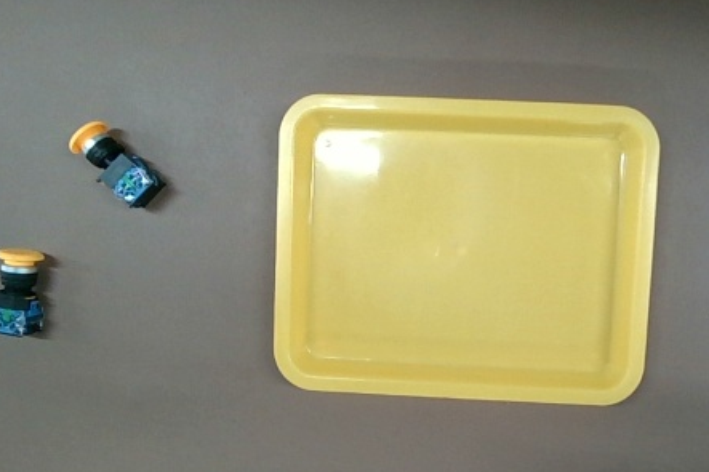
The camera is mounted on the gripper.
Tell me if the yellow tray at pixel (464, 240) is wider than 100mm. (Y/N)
Y
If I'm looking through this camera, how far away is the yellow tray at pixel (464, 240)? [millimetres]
575
